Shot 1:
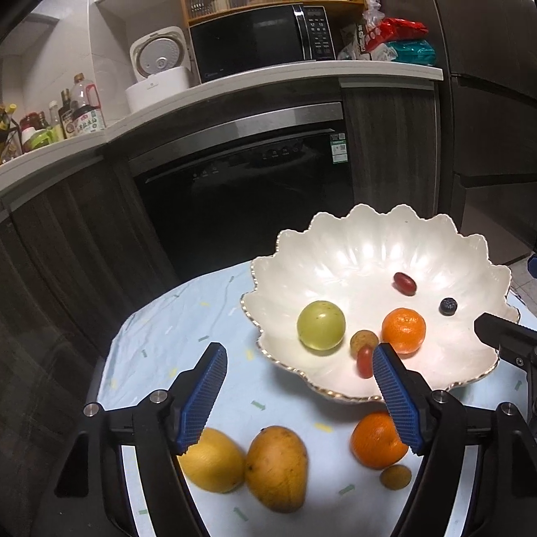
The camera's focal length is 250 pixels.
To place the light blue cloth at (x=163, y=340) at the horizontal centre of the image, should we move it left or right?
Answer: Right.
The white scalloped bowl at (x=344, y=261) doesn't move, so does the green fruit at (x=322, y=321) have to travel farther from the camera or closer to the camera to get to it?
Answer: Farther.
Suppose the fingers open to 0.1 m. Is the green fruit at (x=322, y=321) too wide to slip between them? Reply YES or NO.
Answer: NO.
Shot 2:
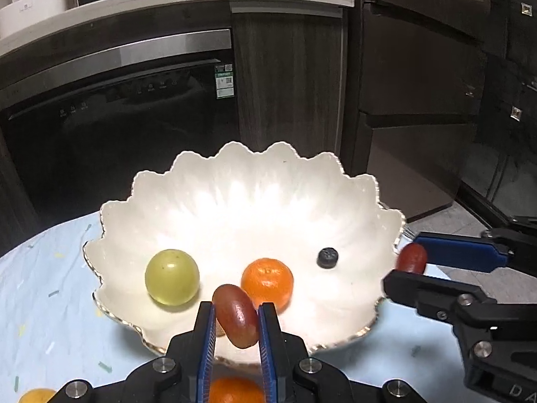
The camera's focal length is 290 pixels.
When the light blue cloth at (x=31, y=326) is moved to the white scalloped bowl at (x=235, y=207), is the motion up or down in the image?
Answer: Up.
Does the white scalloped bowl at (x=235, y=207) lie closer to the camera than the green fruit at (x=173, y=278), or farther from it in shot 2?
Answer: Farther.
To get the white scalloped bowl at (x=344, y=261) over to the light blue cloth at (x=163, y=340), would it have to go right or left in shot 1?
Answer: Left.
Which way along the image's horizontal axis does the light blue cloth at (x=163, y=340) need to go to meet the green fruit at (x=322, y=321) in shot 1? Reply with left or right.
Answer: Right.
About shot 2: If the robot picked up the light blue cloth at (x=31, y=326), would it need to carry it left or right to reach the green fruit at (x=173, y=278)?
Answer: Right.
